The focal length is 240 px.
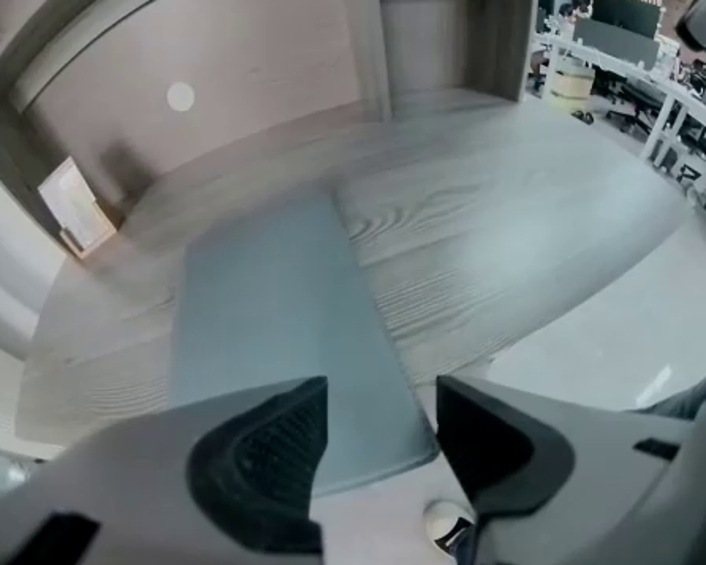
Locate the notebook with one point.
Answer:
(271, 310)

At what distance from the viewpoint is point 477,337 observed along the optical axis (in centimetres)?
13.2

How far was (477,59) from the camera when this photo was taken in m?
0.31

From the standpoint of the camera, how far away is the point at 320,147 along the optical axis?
0.29 m

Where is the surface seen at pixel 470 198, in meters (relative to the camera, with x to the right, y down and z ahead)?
(0.106, -0.076, 0.191)

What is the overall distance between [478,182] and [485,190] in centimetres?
1.3

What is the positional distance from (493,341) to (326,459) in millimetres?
115

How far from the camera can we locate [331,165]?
0.851 feet

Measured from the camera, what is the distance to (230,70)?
0.28 metres

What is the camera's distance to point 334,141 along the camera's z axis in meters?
0.29

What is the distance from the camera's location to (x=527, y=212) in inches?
6.72

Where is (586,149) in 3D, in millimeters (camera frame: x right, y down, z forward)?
(312, -177, 203)

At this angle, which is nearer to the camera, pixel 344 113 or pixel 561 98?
pixel 344 113

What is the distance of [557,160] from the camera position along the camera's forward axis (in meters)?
0.20

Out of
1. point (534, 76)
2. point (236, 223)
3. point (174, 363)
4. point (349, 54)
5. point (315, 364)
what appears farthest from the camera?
point (534, 76)

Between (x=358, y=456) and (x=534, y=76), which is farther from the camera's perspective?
(x=534, y=76)

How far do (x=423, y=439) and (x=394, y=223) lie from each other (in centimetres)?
15.5

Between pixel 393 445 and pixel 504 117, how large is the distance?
419mm
